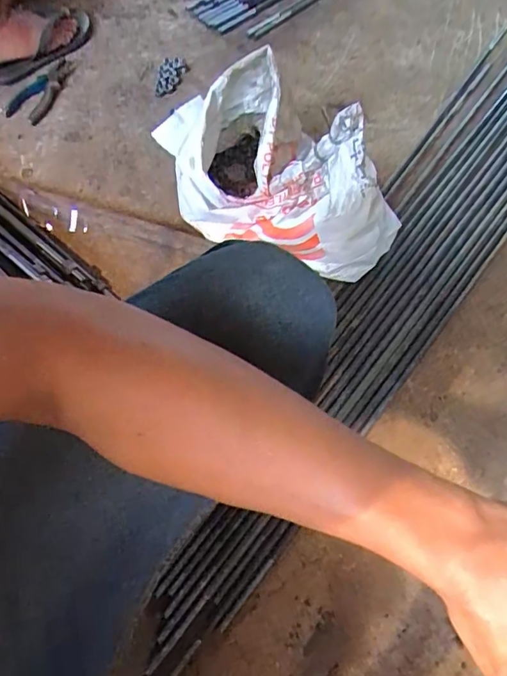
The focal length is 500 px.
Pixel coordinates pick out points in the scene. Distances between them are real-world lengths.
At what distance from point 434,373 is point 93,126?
0.751m

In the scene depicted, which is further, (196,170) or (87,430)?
(196,170)

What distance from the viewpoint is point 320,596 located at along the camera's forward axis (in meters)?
0.609

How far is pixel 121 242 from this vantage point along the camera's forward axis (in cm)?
85.5

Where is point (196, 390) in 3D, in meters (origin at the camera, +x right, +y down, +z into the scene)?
(-0.028, 0.026, 0.248)

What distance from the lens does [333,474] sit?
0.828 ft

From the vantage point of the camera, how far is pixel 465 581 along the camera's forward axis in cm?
25.2

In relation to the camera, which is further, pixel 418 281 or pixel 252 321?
pixel 418 281

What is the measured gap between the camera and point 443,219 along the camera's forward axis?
0.848 meters

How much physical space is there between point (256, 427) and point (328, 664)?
0.481 metres

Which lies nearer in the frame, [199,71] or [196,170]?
[196,170]

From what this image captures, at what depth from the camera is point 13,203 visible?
876 mm

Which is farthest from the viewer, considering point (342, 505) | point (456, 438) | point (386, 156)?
point (386, 156)

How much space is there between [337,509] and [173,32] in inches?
42.19

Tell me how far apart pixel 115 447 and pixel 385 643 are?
50.6cm

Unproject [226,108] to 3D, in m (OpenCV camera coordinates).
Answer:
(-0.039, -0.330, 0.718)

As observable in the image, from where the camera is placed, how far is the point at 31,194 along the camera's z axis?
864mm

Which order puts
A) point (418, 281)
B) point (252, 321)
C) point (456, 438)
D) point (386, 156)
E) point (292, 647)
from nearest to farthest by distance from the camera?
point (252, 321) → point (292, 647) → point (456, 438) → point (418, 281) → point (386, 156)

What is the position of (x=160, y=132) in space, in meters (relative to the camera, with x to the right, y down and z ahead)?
(-0.173, -0.383, 0.928)

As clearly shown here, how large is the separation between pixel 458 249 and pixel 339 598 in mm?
564

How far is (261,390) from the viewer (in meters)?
0.260

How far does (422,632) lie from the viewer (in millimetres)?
596

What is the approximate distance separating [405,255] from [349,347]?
0.192m
